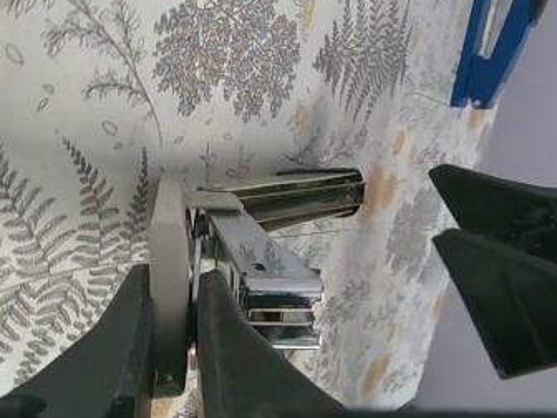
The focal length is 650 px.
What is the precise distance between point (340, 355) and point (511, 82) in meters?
0.506

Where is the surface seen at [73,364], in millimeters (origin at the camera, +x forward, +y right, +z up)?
(87, -28, -22)

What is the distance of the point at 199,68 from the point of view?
0.269m

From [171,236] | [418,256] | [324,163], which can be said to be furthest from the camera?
[418,256]

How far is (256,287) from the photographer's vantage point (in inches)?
5.39

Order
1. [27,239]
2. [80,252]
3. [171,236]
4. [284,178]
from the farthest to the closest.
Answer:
[284,178]
[80,252]
[27,239]
[171,236]

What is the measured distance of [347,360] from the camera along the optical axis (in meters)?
0.558

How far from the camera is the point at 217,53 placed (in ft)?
0.910

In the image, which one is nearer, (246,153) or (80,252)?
(80,252)

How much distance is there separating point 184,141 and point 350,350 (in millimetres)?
334

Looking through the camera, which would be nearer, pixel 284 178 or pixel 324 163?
pixel 284 178

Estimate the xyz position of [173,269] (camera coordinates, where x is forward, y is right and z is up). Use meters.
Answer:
(0.123, -0.020, -0.012)

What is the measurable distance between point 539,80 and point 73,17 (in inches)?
30.61

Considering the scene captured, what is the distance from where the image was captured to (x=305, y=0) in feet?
1.094

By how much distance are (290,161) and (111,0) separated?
170 mm

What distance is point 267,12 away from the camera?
305 millimetres

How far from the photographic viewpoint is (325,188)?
325mm

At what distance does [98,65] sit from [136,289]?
0.118 meters

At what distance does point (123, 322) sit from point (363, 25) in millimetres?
338

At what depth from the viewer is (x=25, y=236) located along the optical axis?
207mm

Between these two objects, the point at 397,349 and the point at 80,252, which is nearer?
the point at 80,252

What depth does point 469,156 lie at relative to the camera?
2.486 feet

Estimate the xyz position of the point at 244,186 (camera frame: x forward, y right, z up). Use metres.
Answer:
(0.284, -0.015, 0.010)
